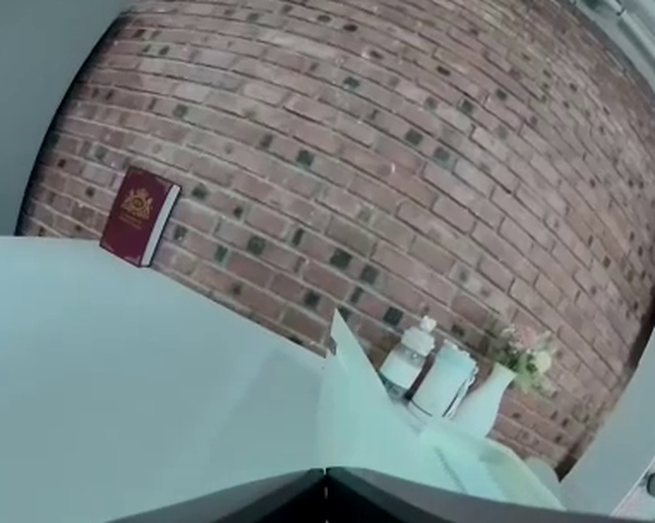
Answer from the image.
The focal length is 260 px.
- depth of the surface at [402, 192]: 61.1 centimetres
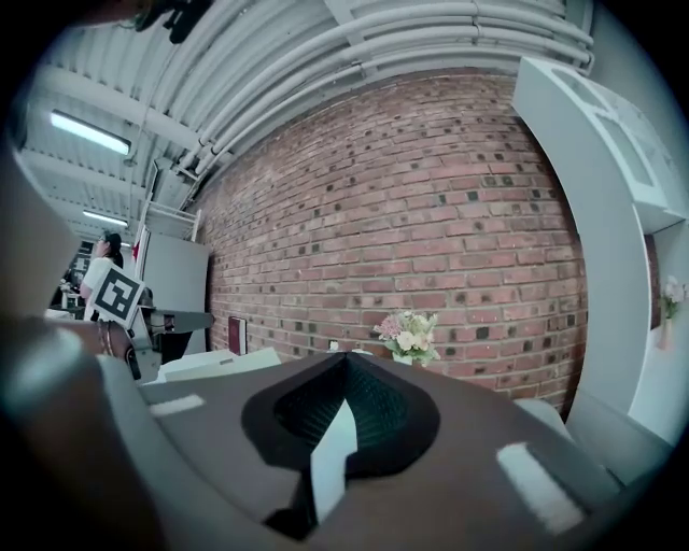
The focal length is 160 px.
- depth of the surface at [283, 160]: 92.0 centimetres
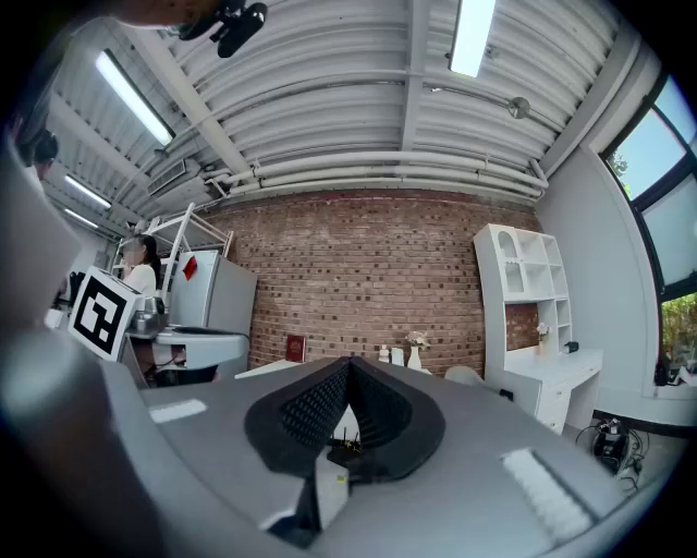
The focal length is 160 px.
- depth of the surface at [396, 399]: 6.2 centimetres
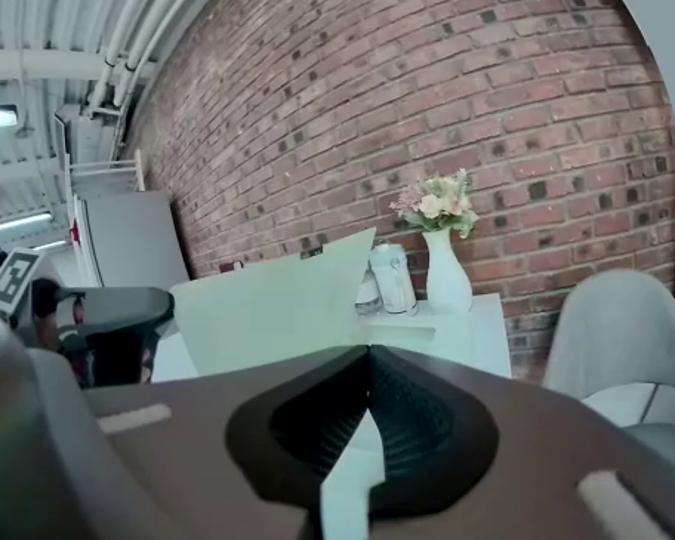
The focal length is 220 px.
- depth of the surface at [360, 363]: 10.4 centimetres
